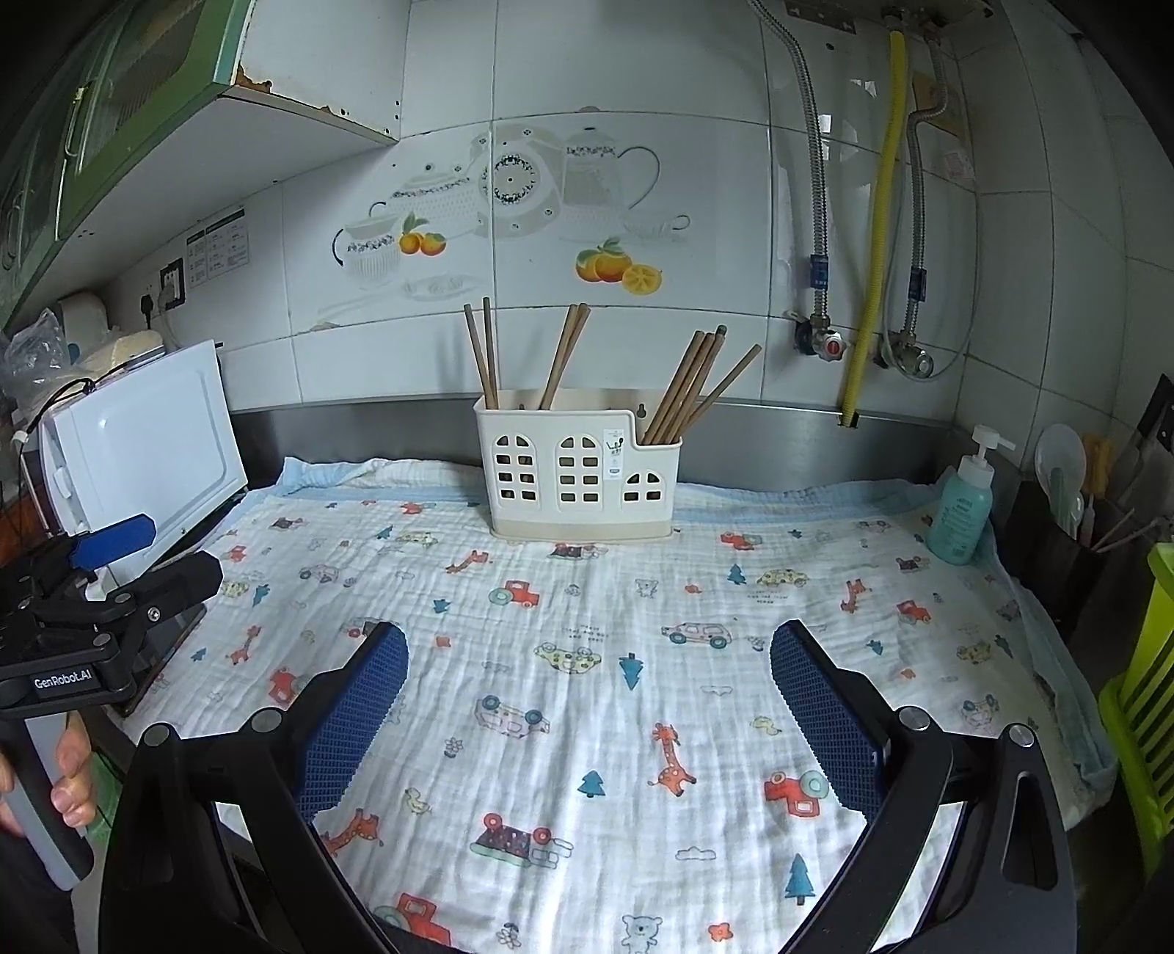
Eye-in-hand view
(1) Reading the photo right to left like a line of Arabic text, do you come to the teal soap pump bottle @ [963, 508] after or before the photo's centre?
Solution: before
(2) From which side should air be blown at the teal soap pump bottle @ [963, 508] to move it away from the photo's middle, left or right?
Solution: left
